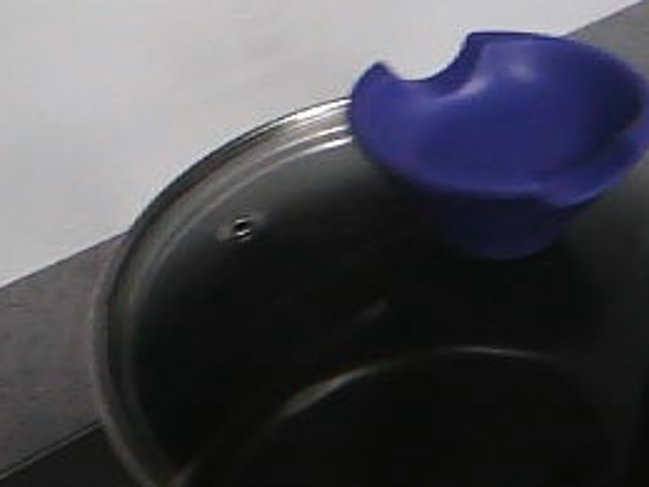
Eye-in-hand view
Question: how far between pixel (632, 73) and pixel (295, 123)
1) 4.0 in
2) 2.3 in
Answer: 1

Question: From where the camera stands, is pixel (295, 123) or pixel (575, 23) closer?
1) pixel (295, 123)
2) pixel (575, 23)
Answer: 1

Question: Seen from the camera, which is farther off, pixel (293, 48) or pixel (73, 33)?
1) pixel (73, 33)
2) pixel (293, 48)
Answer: 2

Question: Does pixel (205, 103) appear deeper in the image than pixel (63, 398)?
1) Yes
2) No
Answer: 1

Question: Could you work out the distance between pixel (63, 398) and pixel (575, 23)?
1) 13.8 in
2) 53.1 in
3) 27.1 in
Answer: 1

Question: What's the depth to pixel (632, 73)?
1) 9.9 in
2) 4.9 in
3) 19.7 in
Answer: 1

